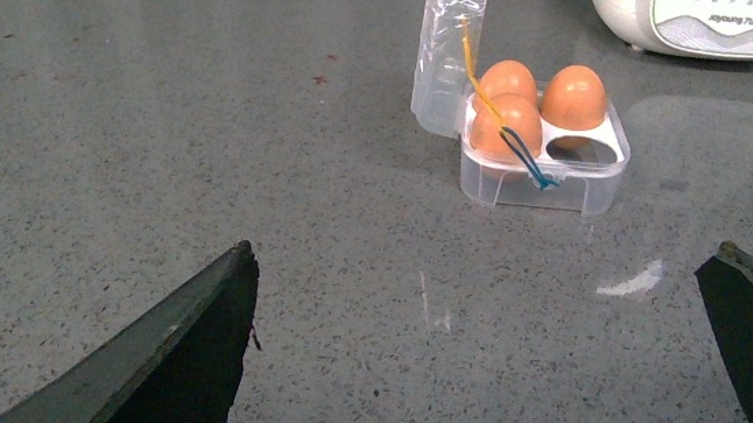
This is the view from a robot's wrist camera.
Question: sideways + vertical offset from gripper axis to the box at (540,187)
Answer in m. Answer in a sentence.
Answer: Shift 0.054 m to the right and 0.105 m down.

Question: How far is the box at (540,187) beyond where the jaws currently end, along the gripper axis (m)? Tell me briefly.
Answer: Approximately 0.179 m.

